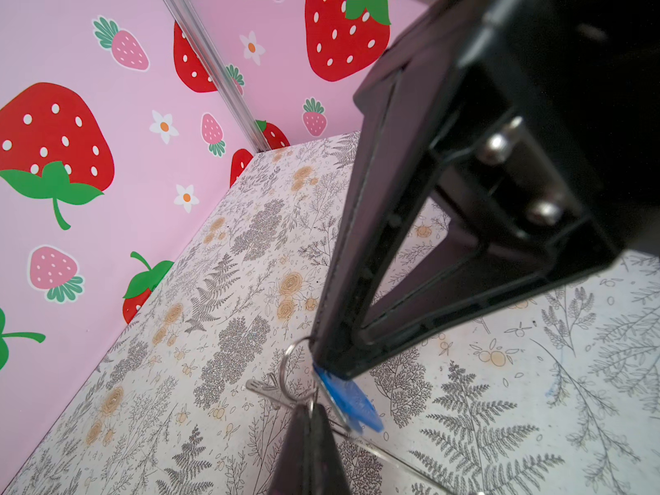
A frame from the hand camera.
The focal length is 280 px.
distance from camera to the silver key near x=265, y=388? Report lengths in m. 0.313 m, roughly.
Who's farther from the camera here, pixel x=427, y=183 or pixel x=37, y=332? My answer is pixel x=37, y=332.
Guess how far pixel x=361, y=327 is from the lens. Report lengths in m. About 0.087 m from the camera.
camera to pixel x=142, y=119 distance pls
Report lengths in m. About 0.563 m.
please estimate depth for pixel x=252, y=221
Report lengths in m. Maybe 0.563 m.
Which sits closer to the camera, pixel x=272, y=331 or pixel x=382, y=75, in this frame? It's pixel x=382, y=75.
How far apart, point to point, are pixel x=382, y=75 and the silver key near x=265, y=388? Report lengths in m. About 0.317 m.
